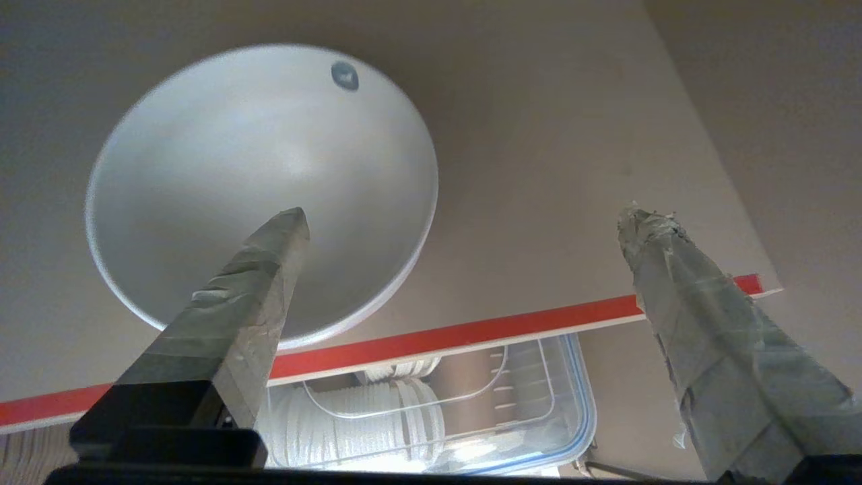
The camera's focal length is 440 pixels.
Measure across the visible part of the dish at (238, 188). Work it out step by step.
Actual size ≈ 12.2 cm
Edges: (94, 166), (432, 218)
Size in the image = √((432 - 94)² + (218 - 166)²) = 342 px
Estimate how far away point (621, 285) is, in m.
0.205
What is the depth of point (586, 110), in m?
0.247
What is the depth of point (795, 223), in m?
0.188
